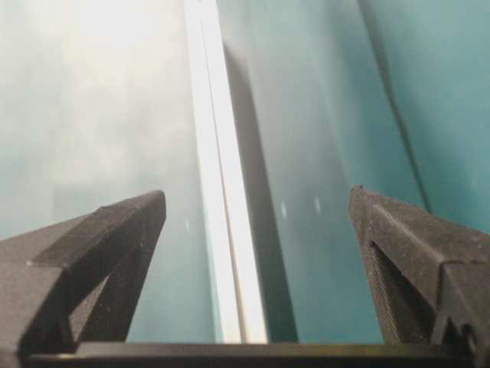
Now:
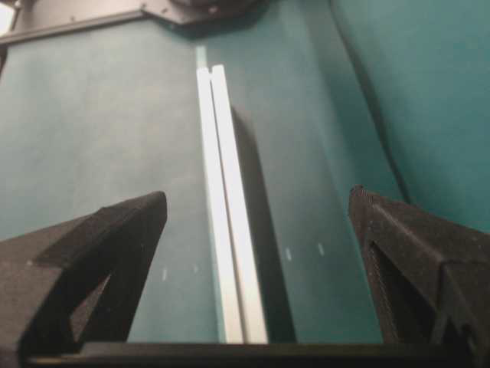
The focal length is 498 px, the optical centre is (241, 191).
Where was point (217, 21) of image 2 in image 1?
out of view
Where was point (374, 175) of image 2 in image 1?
[377, 145]
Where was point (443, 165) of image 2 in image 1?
[449, 136]
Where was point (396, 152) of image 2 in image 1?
[401, 121]
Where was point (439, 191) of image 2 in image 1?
[444, 162]
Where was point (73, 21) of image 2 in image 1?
out of view
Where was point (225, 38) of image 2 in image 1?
out of view
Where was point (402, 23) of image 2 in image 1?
out of view
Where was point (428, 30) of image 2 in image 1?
out of view
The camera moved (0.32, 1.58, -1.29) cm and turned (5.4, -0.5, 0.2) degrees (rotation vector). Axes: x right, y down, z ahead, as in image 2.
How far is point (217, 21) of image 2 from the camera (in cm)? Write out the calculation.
Same point in image 1: out of view, so can't triangulate
Estimated depth ≈ 67.0 cm
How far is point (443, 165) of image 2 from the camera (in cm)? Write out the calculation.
Same point in image 1: (449, 136)
Lens distortion: small
Corrected for the turn = (449, 136) rotated by (-5.4, 0.5, -0.2) degrees = (453, 182)
Shift in y = 182 − 165 = 17 px
Pixels from centre = 182 − 191 = -9 px
Depth = (focal length × move down − pixels from centre × move ahead) ÷ shift = (498 × 1.58 − (-9) × (-1.29)) ÷ 17 = (786.84 − 11.61) ÷ 17 = 775.23 ÷ 17 = 45.6 cm
